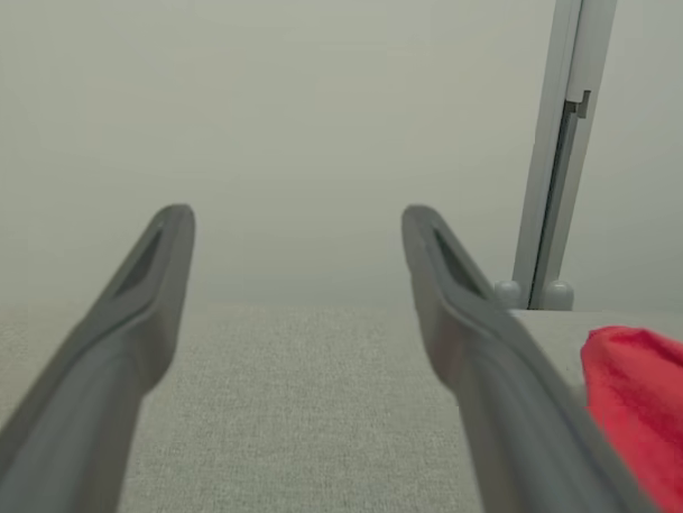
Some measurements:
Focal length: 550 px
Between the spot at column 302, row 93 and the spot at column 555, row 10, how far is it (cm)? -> My estimate is 31.0 centimetres.
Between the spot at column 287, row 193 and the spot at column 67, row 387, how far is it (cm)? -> My estimate is 65.1 centimetres.
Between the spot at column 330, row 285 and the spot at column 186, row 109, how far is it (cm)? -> My estimate is 30.4 centimetres.
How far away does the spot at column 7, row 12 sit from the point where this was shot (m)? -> About 0.599 metres.
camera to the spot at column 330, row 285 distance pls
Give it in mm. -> Approximately 770 millimetres.
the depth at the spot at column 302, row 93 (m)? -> 0.651 metres.
